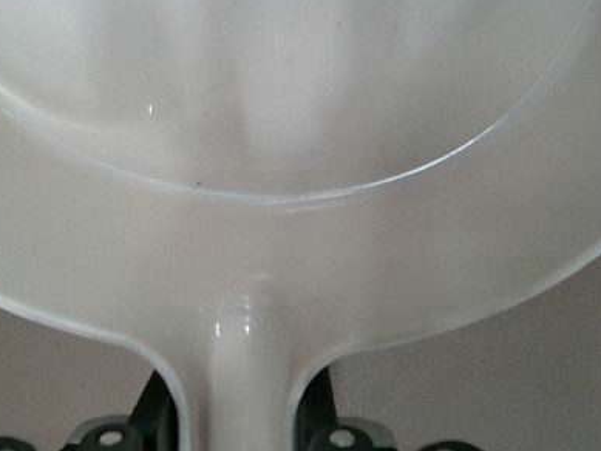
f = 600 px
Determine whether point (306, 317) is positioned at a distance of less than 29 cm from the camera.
Yes.
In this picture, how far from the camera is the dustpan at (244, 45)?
17.4 cm.
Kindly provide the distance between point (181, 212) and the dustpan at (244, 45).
5.3 cm.
